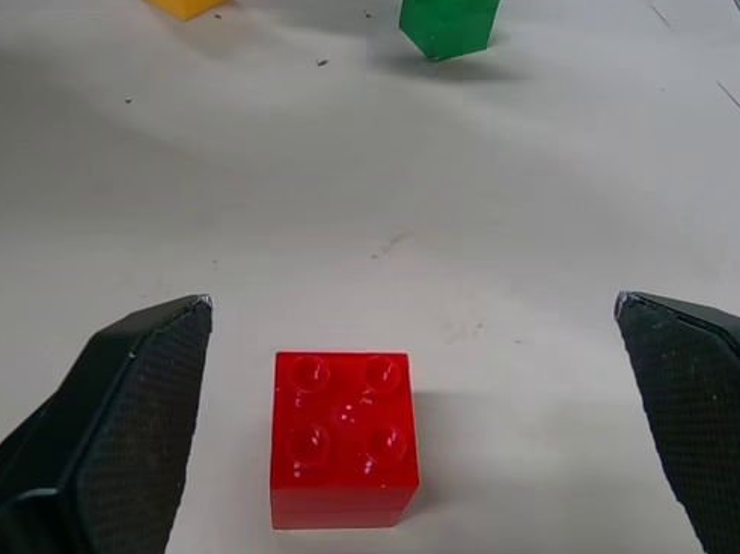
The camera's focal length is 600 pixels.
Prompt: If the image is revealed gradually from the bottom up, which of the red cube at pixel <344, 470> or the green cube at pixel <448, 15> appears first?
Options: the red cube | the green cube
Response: the red cube

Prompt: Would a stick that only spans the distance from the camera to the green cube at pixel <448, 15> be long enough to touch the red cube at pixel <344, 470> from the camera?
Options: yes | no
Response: yes

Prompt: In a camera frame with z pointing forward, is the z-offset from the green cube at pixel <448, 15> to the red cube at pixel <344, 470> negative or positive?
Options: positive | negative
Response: negative

